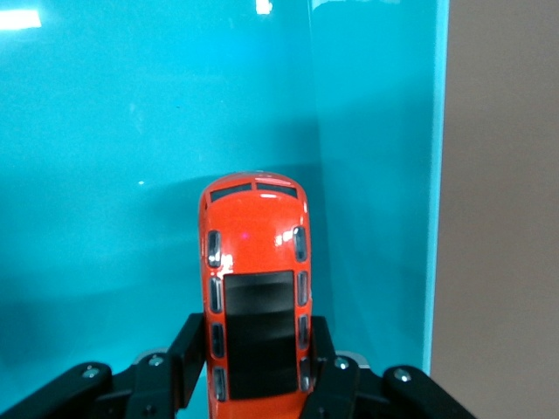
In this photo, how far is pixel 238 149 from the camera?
0.19m

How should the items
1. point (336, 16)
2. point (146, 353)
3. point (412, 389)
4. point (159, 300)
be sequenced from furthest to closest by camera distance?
1. point (159, 300)
2. point (336, 16)
3. point (146, 353)
4. point (412, 389)

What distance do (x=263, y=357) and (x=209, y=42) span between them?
155mm

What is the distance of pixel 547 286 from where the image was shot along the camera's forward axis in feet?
1.00

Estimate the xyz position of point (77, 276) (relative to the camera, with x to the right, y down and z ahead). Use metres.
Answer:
(-0.117, 0.038, 0.192)

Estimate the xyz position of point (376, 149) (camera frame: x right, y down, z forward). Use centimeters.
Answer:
(4.1, -2.7, 14.7)

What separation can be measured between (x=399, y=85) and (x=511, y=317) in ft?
0.93

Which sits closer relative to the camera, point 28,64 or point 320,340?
point 320,340

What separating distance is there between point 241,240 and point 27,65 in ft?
0.43

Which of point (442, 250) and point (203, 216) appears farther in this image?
point (442, 250)

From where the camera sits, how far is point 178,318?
0.714ft

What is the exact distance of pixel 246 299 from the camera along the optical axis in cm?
14.1

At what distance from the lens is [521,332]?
1.028 ft

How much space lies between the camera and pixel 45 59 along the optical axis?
6.21 inches

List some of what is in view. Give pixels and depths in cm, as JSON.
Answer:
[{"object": "blue box", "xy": [376, 175], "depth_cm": 15.2}, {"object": "bus", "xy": [255, 292], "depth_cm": 14.1}]

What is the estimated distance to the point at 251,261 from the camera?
0.14 meters

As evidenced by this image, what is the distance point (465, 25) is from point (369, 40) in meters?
0.12

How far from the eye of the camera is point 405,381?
10.4 cm
